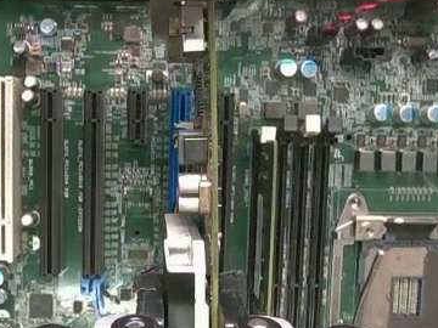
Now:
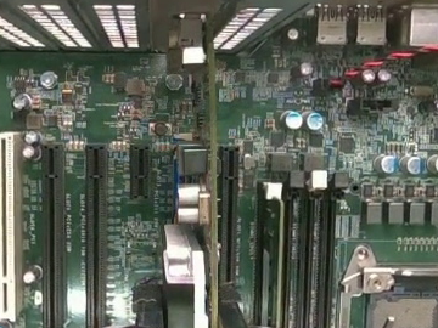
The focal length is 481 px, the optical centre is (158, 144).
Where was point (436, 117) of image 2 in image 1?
[428, 68]
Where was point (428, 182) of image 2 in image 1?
[420, 132]
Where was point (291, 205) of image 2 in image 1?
[285, 152]
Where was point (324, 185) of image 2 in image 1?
[317, 130]
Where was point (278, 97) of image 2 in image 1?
[273, 47]
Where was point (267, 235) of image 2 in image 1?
[261, 179]
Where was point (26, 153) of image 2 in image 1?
[25, 97]
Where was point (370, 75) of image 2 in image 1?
[363, 24]
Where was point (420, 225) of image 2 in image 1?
[411, 174]
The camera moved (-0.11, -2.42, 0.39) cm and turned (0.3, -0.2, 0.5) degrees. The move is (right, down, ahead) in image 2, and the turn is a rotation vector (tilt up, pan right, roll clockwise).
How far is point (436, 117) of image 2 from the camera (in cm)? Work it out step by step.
In image 1: (428, 68)
Lens distortion: small
Corrected for the turn = (428, 68) rotated by (-0.3, 0.2, -0.5) degrees = (429, 68)
Disparity in y = 68 - 117 = -49 px
Pixels from centre = 68 - 144 = -76 px
Depth = (focal length * move down - pixels from centre * move ahead) / disparity = (481 * (-2.42) - (-76) * 0.39) / (-49) = (-1164.02 - (-29.64)) / (-49) = -1134.38 / (-49) = 23.2 cm
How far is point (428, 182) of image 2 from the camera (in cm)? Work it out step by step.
In image 1: (420, 132)
Lens distortion: small
Corrected for the turn = (420, 132) rotated by (-0.3, 0.2, -0.5) degrees = (422, 132)
Disparity in y = 132 - 182 = -50 px
Pixels from centre = 132 - 144 = -12 px
Depth = (focal length * move down - pixels from centre * move ahead) / disparity = (481 * (-2.42) - (-12) * 0.39) / (-50) = (-1164.02 - (-4.68)) / (-50) = -1159.34 / (-50) = 23.2 cm
